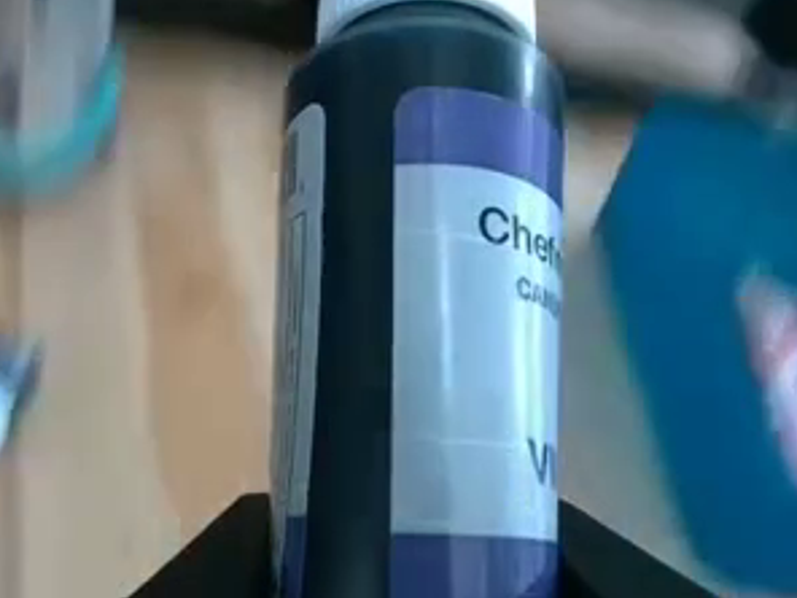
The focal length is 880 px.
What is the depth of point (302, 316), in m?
0.089
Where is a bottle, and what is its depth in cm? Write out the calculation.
Position in the image: (410, 319)
Opposite edges: (276, 338), (559, 340)
Apparent size = sqrt((559 - 276)^2 + (340 - 338)^2) = 283 px
Real size ≈ 2.9 cm
Depth = focal length * real size / apparent size = 880 * 2.9 / 283 = 9.0 cm
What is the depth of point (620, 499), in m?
0.351
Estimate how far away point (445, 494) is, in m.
0.079
